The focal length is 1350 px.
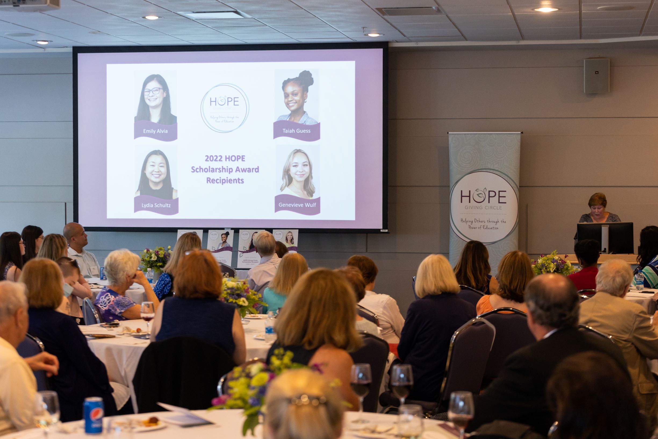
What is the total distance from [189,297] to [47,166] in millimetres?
12857

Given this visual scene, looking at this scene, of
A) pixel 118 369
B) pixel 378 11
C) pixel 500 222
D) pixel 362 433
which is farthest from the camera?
pixel 500 222

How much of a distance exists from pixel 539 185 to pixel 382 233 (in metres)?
2.10

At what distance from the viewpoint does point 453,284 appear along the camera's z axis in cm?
796

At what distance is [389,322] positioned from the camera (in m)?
9.05

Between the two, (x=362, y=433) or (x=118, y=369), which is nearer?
(x=362, y=433)

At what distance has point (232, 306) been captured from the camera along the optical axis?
6.87 metres

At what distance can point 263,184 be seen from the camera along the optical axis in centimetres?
1775

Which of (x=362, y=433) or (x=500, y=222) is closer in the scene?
(x=362, y=433)

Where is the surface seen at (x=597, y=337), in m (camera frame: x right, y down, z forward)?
(1.11, 0.48, 5.57)

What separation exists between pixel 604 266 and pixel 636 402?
4.92 m

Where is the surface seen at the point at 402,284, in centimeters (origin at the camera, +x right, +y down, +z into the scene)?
(96, 85, 1777)

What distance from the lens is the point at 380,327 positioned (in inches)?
358

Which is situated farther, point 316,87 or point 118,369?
point 316,87

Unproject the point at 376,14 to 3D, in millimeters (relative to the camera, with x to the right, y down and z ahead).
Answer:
(501, -2162, 14266)

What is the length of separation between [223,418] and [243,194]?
13.0m

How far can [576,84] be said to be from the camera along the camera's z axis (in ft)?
55.8

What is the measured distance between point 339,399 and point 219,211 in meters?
15.2

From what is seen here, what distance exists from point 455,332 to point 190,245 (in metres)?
5.16

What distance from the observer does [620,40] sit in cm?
1633

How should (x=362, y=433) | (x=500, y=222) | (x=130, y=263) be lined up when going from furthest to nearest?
(x=500, y=222), (x=130, y=263), (x=362, y=433)

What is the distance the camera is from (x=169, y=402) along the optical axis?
608 cm

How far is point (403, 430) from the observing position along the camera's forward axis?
13.4 ft
